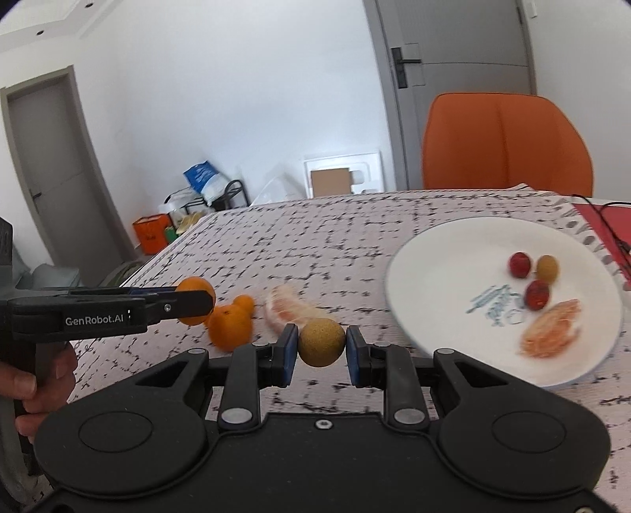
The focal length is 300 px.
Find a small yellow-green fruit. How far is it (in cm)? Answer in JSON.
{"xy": [320, 342], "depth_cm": 11.6}
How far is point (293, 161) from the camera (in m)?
1.780
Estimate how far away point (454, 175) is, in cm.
60.5
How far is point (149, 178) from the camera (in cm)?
213.0
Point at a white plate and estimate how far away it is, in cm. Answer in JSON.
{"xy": [434, 278], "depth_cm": 25.5}
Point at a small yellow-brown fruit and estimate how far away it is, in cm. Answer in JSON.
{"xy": [546, 264], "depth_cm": 21.0}
